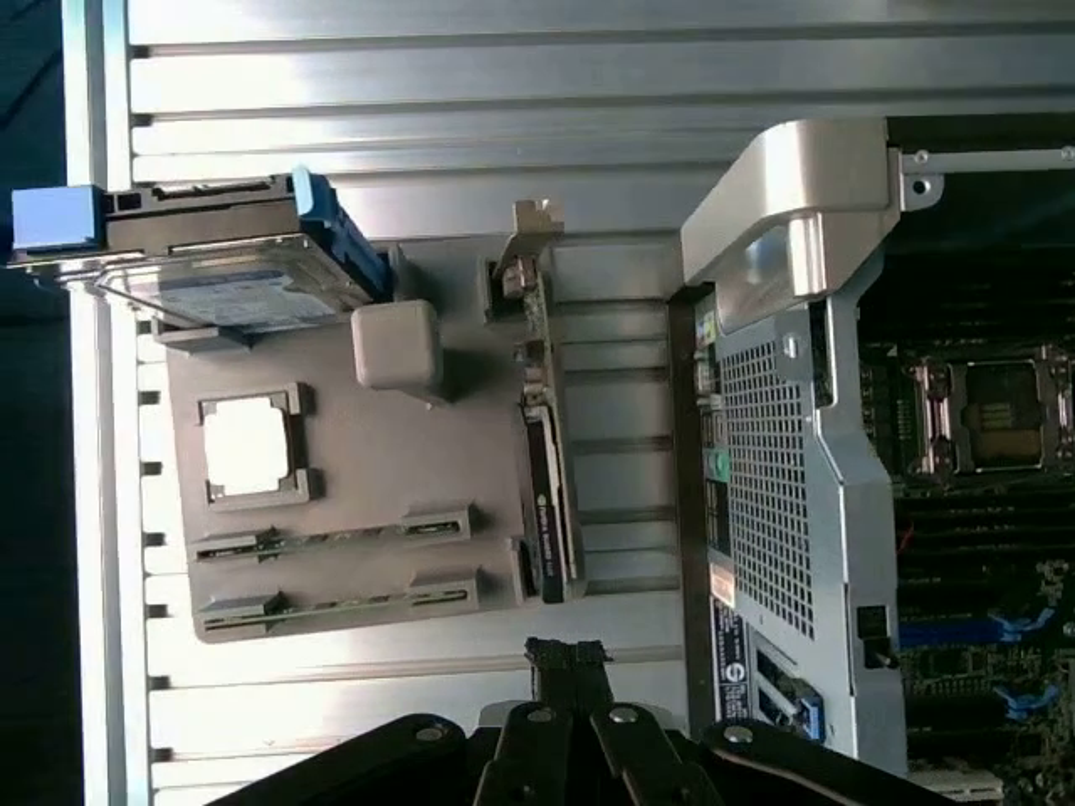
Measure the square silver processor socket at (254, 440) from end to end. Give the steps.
Real size ≈ 6.1 cm
Edge pixels: (250, 393), (260, 507)
Size in the image = √((260 − 250)² + (507 − 393)²) = 114 px
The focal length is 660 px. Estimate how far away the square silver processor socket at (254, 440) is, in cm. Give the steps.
Depth = focal length × real size ÷ size in the image = 660 × 6.1 ÷ 114 = 35.3 cm
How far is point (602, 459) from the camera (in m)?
0.380
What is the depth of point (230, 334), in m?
0.342
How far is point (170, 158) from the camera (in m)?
0.375
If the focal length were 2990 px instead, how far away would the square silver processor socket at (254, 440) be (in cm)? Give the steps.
Depth = focal length × real size ÷ size in the image = 2990 × 6.1 ÷ 114 = 160.0 cm
